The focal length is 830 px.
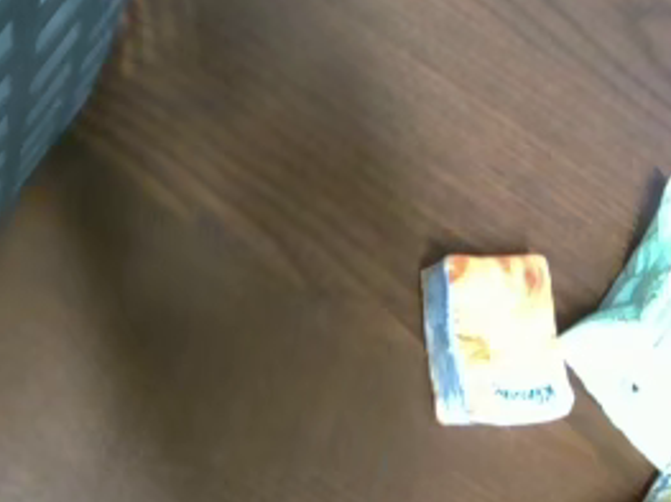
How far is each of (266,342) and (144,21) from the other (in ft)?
0.550

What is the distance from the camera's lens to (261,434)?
1.160 ft

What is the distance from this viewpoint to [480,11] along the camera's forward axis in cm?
46.7

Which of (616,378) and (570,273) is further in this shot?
(570,273)

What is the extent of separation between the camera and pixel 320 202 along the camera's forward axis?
39.8 centimetres

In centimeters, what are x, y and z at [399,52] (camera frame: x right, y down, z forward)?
(3.1, -10.3, 44.1)

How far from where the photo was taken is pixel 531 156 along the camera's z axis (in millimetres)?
446

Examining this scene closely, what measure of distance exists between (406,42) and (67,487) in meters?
0.279

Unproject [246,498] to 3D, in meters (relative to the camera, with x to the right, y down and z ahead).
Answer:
(-0.038, 0.104, 0.343)

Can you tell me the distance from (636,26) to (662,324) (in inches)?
7.64

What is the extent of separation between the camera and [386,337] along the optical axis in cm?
38.7

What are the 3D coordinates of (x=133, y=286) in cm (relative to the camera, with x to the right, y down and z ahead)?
(-8.9, 1.6, 35.5)

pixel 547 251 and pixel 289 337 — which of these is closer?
pixel 289 337

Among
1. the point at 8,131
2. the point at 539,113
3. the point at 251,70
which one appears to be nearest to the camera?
the point at 8,131

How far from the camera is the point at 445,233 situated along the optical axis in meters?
0.415

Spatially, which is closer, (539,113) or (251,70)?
(251,70)

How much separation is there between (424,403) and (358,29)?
7.64 inches

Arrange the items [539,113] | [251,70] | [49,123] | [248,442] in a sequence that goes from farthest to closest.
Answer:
[539,113], [251,70], [248,442], [49,123]

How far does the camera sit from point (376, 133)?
42.0cm

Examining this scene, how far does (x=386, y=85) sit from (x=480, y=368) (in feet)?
0.504

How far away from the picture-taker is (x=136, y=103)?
38.3cm

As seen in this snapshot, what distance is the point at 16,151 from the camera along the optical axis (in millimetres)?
266

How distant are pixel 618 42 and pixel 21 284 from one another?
35.3 cm
